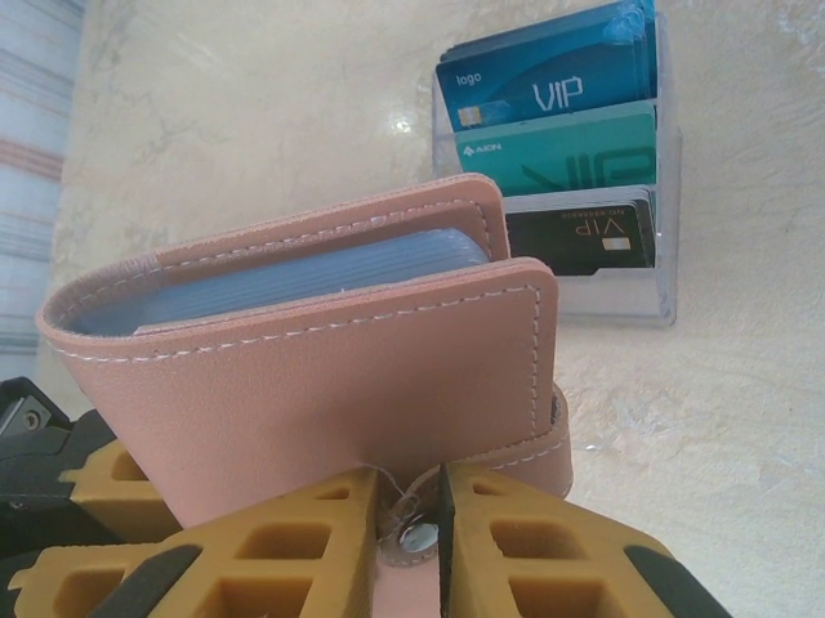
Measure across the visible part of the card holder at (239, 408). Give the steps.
Actual size ≈ 7.0 cm
Opposite edges: (71, 372), (555, 331)
Size in pixels = sqrt((555 - 71)^2 + (372 - 331)^2) = 486 px
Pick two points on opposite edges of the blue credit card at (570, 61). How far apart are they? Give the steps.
Actual size ≈ 9.2 cm
Opposite edges: (440, 85), (654, 46)
Size in pixels = sqrt((654 - 440)^2 + (85 - 46)^2) = 218 px
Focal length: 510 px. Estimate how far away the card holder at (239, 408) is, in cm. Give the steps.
Distance = focal length * actual size / size in pixels = 510 * 7.0 / 486 = 7.3 cm
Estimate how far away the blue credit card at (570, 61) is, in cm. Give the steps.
Distance = focal length * actual size / size in pixels = 510 * 9.2 / 218 = 21.5 cm
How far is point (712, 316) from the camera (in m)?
0.227
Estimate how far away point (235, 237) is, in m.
0.082
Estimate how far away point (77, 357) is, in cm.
7.0
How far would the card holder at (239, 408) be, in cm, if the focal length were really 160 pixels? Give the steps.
Distance = focal length * actual size / size in pixels = 160 * 7.0 / 486 = 2.3 cm
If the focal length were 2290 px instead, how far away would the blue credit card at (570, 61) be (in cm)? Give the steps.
Distance = focal length * actual size / size in pixels = 2290 * 9.2 / 218 = 96.6 cm
